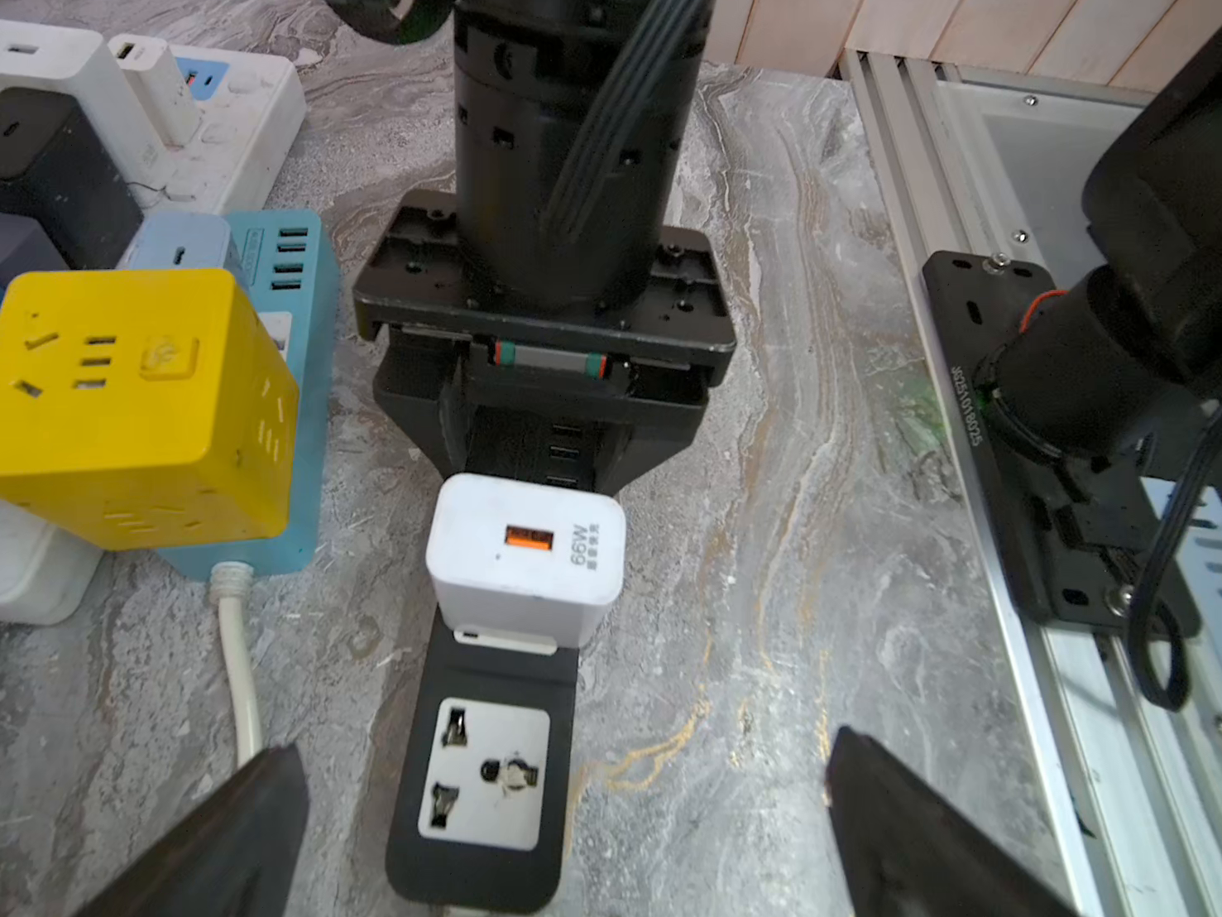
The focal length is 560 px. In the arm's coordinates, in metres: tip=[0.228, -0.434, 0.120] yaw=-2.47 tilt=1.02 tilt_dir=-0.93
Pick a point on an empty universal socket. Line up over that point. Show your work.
Empty universal socket: pixel (481, 773)
Going straight down, the gripper lands at: (551, 783)
Offset right in the image ≈ -0.021 m
Offset up in the image ≈ 0.003 m
Image right, in the arm's axes = (cos(yaw), sin(yaw)) = (cos(-2.47), sin(-2.47)) = (-0.783, -0.622)
Image up, in the arm's axes = (-sin(yaw), cos(yaw)) = (0.622, -0.783)
Move = offset right · image right + offset up · image up = -0.021 · (-0.783, -0.622) + 0.003 · (0.622, -0.783) = (0.018, 0.011) m
New position = tip + move = (0.228, -0.434) + (0.018, 0.011) = (0.246, -0.423) m
Distance to move = √(0.018² + 0.011²) = 0.021 m
Lined up to begin with (within 0.02 m)? 0.021 ≥ 0.02, so no
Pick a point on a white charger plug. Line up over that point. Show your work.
White charger plug: pixel (525, 557)
Going straight down, the gripper lands at: (551, 783)
Offset right in the image ≈ -0.009 m
Offset up in the image ≈ 0.044 m
Image right, in the arm's axes = (cos(yaw), sin(yaw)) = (cos(-2.47), sin(-2.47)) = (-0.783, -0.622)
Image up, in the arm's axes = (-sin(yaw), cos(yaw)) = (0.622, -0.783)
Move = offset right · image right + offset up · image up = -0.009 · (-0.783, -0.622) + 0.044 · (0.622, -0.783) = (0.034, -0.029) m
New position = tip + move = (0.228, -0.434) + (0.034, -0.029) = (0.262, -0.463) m
Distance to move = √(0.034² + (-0.029)²) = 0.045 m
Lined up to begin with (within 0.02 m)? 0.045 ≥ 0.02, so no
